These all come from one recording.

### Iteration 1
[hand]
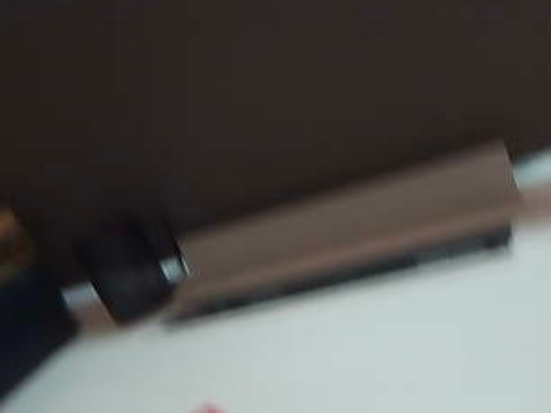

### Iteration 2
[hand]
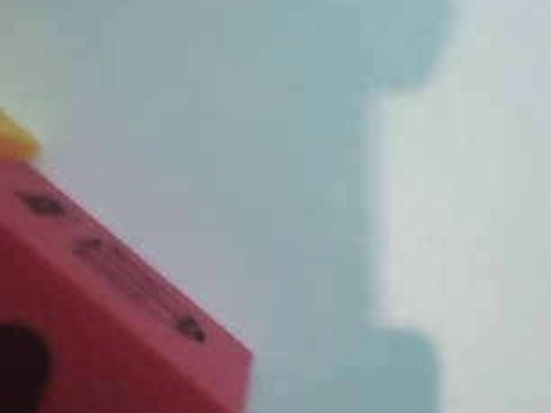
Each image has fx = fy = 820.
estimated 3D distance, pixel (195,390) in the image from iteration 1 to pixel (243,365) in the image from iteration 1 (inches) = 1.8
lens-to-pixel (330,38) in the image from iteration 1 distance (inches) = 30.5
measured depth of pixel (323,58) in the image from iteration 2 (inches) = 5.7
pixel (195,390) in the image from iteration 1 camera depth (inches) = 27.1
